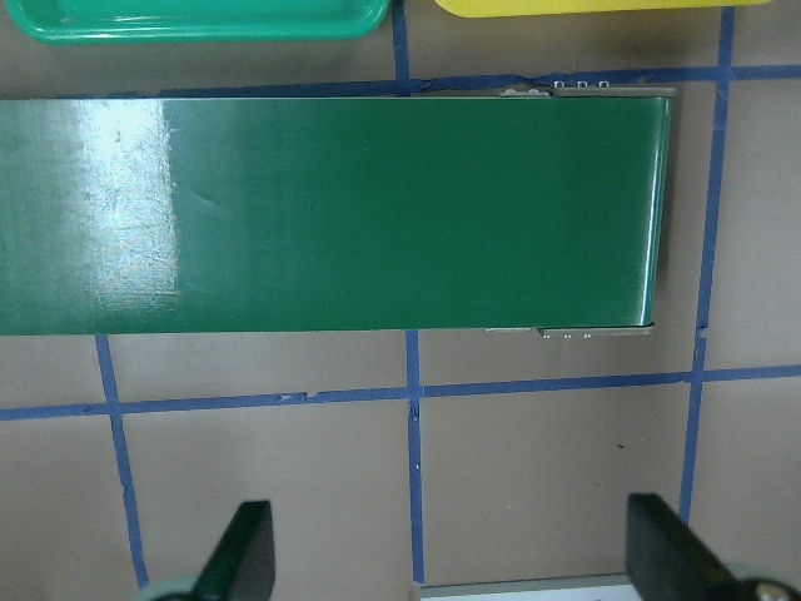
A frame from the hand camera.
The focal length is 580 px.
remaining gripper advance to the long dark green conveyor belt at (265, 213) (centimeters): 22.4
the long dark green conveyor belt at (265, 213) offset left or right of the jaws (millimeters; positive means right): -100
